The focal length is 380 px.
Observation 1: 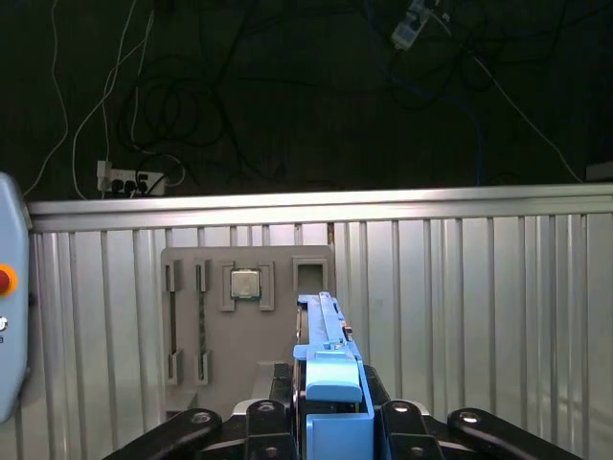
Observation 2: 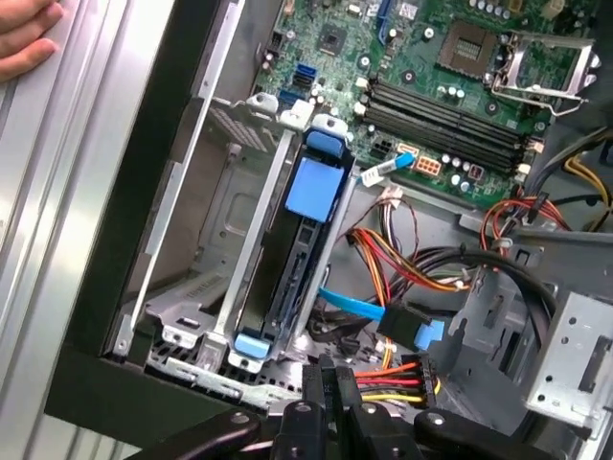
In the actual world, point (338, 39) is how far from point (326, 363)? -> Straight line: 0.3 meters.
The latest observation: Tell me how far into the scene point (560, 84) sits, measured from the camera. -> Its depth is about 0.3 meters.
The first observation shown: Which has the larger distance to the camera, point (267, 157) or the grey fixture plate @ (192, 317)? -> Looks like point (267, 157).
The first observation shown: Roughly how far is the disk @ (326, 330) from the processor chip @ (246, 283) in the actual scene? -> About 0.3 meters, straight-line.
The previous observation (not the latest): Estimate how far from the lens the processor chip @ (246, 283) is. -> Estimated at 0.4 meters.
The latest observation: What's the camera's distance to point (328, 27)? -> I'd estimate 0.3 meters.
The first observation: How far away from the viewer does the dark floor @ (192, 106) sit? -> Roughly 1.3 meters.
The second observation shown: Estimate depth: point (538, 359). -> I'd say 0.2 meters.
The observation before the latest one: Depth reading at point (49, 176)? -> Depth: 1.3 meters.
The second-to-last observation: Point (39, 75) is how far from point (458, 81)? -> About 1.4 meters, straight-line.
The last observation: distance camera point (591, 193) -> Somewhere near 0.3 meters.
